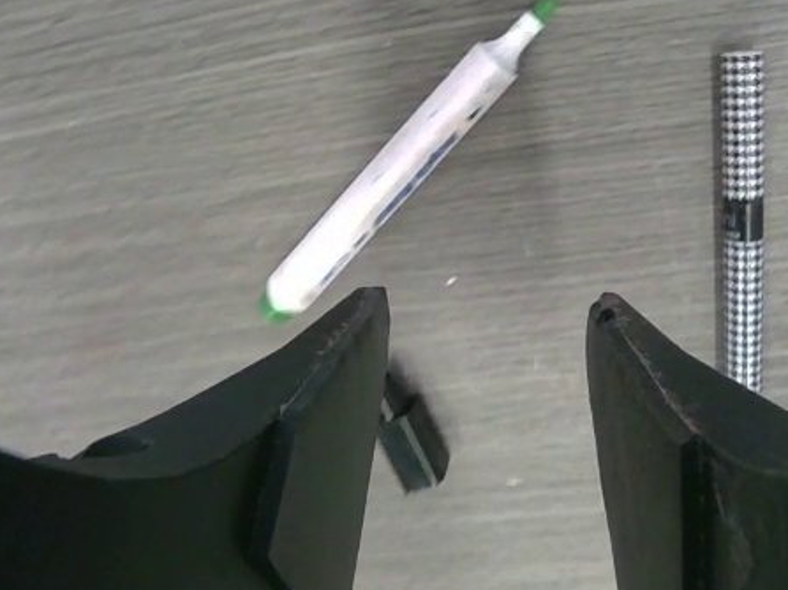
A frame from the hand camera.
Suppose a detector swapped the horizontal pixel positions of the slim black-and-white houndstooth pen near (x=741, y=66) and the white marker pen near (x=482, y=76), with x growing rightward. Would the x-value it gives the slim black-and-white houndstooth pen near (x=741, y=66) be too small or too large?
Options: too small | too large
too small
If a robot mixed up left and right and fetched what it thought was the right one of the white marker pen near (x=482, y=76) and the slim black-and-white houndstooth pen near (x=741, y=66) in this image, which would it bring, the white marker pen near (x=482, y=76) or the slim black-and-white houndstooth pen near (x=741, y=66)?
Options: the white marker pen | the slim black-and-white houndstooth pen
the white marker pen
